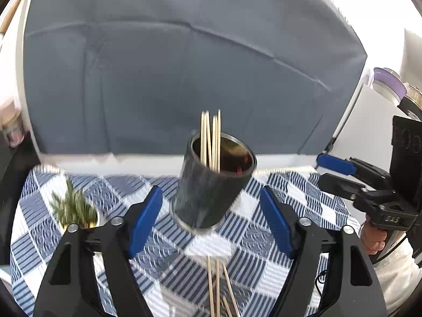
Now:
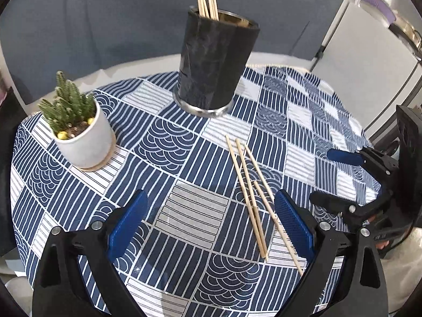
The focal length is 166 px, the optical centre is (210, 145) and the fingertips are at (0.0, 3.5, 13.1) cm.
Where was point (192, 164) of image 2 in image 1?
[171, 275]
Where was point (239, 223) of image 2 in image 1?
out of view
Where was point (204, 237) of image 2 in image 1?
out of view
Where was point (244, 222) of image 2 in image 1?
out of view
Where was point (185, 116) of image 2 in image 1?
[176, 231]
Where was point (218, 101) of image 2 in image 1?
[209, 221]
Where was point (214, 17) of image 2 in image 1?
[215, 150]
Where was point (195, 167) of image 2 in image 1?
[174, 277]
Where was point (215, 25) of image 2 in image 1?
[208, 173]
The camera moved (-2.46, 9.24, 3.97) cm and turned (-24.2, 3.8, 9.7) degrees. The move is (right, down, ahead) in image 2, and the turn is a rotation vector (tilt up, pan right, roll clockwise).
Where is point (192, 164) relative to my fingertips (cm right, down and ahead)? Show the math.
Same point in image 1: (171, 275)
Lens distortion: too large to triangulate
Depth by eye ≈ 22.8 cm
Right of the camera = (x - centre x) · depth / focal length = (192 - 210) · 22.8 / 166 = -2.5 cm
Down from the camera = (y - centre y) · depth / focal length = (164 - 145) · 22.8 / 166 = 2.6 cm
Offset = (right, down, depth) - fingertips = (-2.5, 2.6, 22.8) - (0.0, 3.5, 13.1) = (-2.5, -0.9, 9.7) cm
Would closing now pinch that exact spot? no
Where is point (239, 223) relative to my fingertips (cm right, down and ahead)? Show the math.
Same point in image 1: out of view, so can't triangulate
Depth by eye ≈ 19.6 cm
Right of the camera ≈ 3.9 cm
Down from the camera ≈ 10.1 cm
Offset = (right, down, depth) - fingertips = (3.9, 10.1, 19.6) - (0.0, 3.5, 13.1) = (3.9, 6.6, 6.5) cm
Would closing now pinch that exact spot? no
